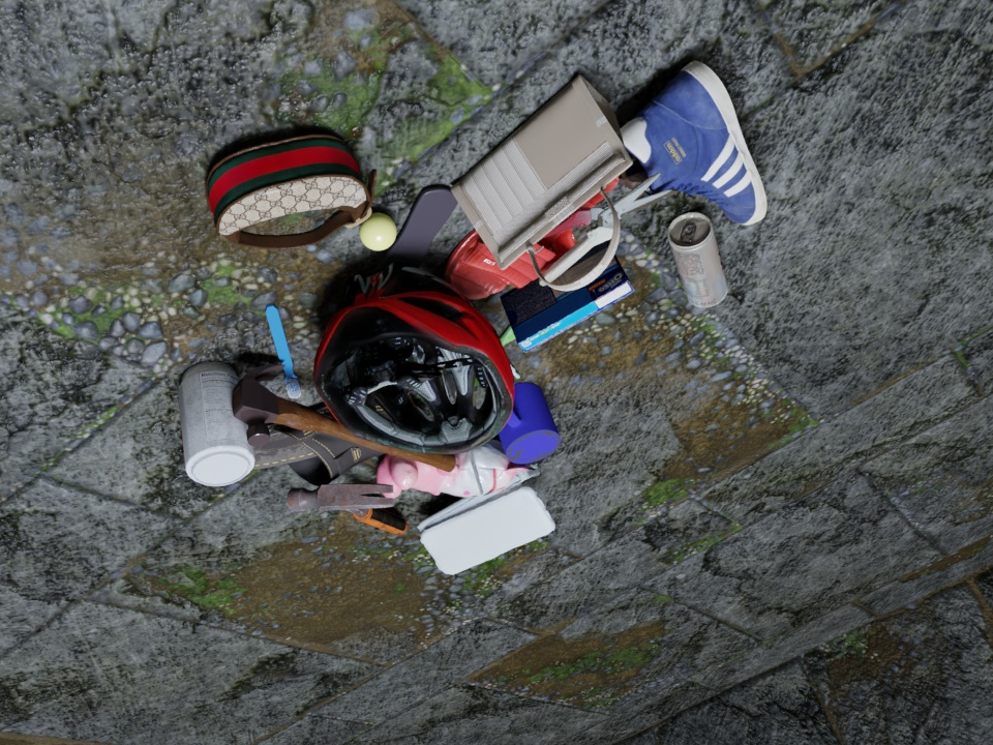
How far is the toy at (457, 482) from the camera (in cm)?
137.4
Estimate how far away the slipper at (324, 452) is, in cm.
126.5
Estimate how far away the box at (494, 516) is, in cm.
148.1
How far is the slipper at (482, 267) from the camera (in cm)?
106.3
